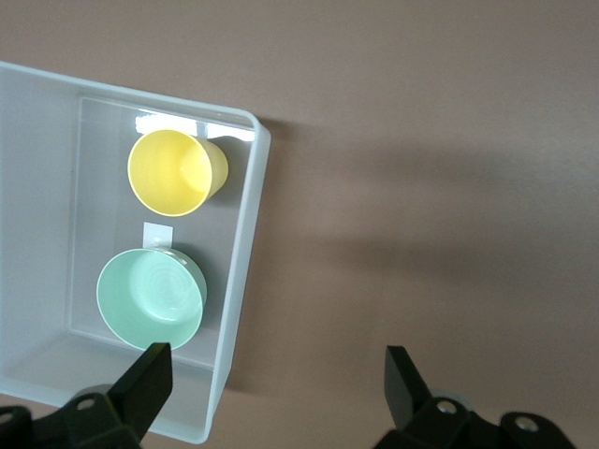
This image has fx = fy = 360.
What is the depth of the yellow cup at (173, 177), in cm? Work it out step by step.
True size ≈ 8.3 cm
Edges: (162, 214), (188, 134)
Size in the image = sqrt((188 - 162)^2 + (214 - 134)^2) = 84 px
Depth = focal length * true size / size in the image = 360 * 8.3 / 84 = 35.6 cm
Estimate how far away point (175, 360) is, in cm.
45.7
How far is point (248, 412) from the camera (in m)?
0.461
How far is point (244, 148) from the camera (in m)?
0.389
